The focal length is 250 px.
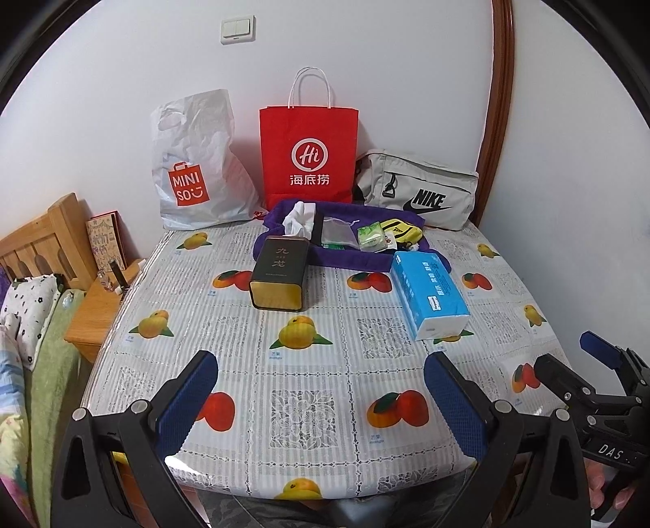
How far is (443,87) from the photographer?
0.509 m

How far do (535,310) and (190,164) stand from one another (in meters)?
0.807

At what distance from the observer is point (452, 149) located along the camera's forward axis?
2.143ft

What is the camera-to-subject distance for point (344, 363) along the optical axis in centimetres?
32.4

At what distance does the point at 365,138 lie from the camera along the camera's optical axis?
622 millimetres

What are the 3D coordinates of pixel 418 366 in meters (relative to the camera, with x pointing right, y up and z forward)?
(0.139, -0.120, 0.322)

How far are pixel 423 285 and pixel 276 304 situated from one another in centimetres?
23.1

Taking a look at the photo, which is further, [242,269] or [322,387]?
[242,269]

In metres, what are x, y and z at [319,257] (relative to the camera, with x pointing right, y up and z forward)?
(-0.004, 0.047, 0.462)

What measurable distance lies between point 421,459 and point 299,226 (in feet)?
1.350

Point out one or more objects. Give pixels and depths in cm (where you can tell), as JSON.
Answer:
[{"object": "white cloth wad", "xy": [301, 217]}, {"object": "yellow pouch", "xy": [400, 232], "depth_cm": 52.6}, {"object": "purple cloth", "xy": [345, 262], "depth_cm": 46.5}, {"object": "clear pouch", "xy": [336, 234]}, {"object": "green packet", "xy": [372, 238], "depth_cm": 48.8}, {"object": "table", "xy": [317, 455], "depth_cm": 23.2}]

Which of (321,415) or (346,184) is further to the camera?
(346,184)

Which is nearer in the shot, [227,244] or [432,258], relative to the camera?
[432,258]

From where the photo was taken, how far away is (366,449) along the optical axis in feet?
0.779

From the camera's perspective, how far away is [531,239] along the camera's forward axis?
1.793 ft

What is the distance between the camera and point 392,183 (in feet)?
1.879

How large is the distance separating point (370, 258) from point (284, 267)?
0.170m

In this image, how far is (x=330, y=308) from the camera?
400 mm
